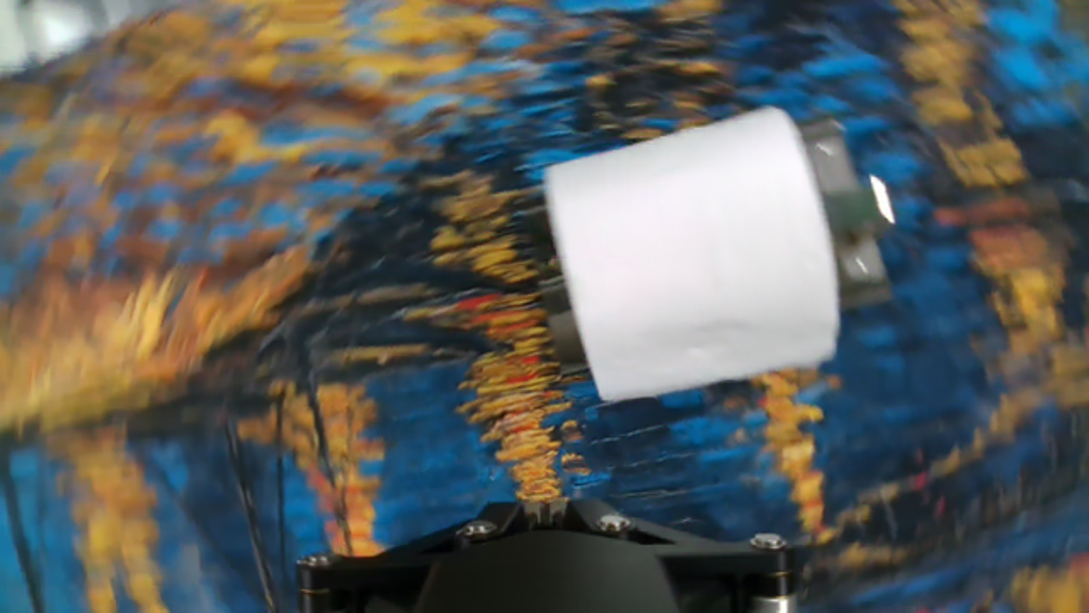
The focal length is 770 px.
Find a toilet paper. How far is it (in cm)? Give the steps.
Location: (693, 237)
Endpoints: (570, 294), (828, 226)
Span in pixels = sqrt((828 - 570)^2 + (294 - 226)^2) = 267 px
Real span ≈ 10.8 cm
Depth = focal length * real span / span in pixels = 770 * 10.8 / 267 = 31.1 cm
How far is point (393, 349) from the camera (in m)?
0.446
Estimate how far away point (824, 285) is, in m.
0.316
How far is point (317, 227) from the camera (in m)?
0.450
